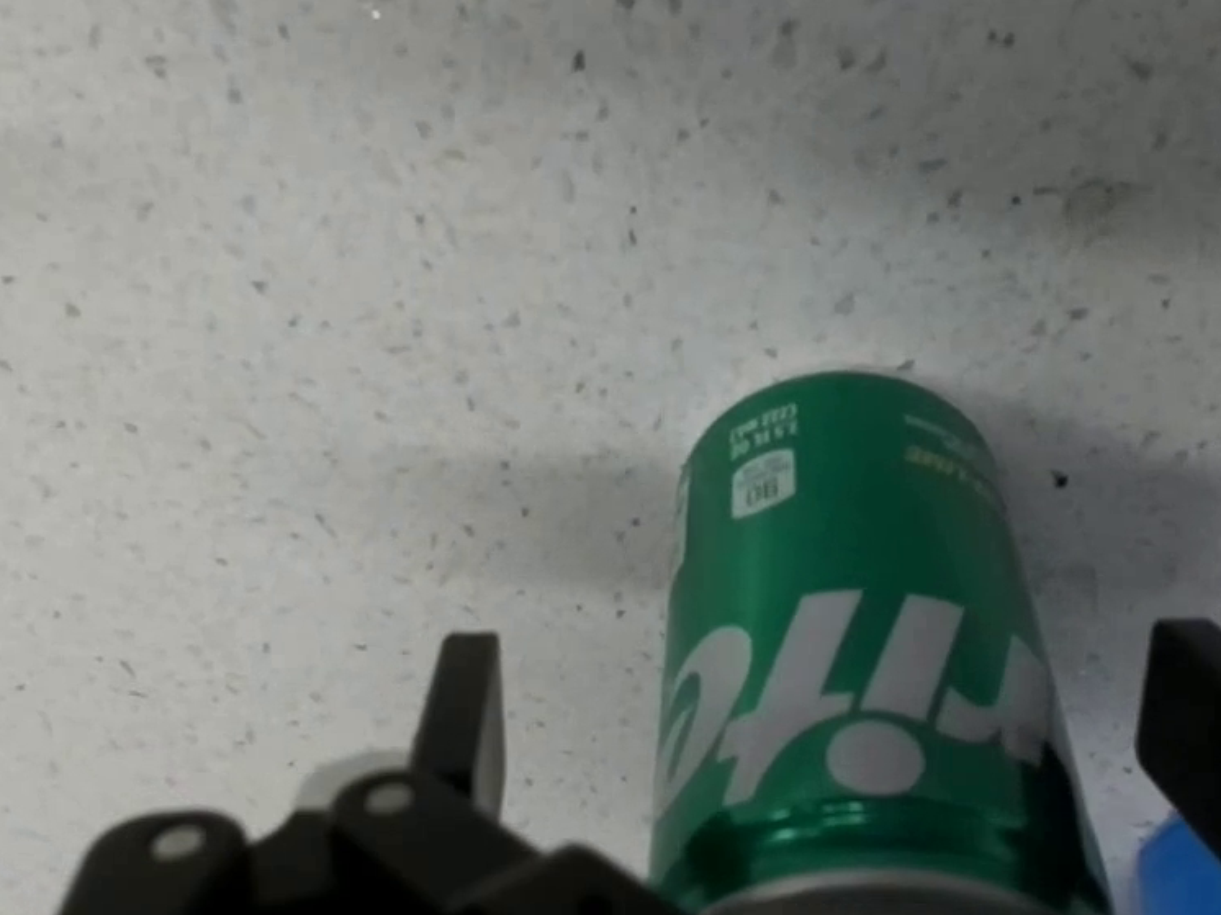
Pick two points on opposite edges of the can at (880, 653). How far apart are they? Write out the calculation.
Real size: about 5.3 cm
Edges: (662, 674), (1043, 639)
Size in pixels = sqrt((1043 - 662)^2 + (674 - 639)^2) = 383 px
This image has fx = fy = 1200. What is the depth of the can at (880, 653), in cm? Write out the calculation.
Depth = focal length * real size / size in pixels = 1200 * 5.3 / 383 = 16.6 cm
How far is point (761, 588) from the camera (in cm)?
16.8
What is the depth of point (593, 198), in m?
0.18
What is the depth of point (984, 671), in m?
0.15
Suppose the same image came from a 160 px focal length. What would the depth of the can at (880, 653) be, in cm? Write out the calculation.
Depth = focal length * real size / size in pixels = 160 * 5.3 / 383 = 2.2 cm
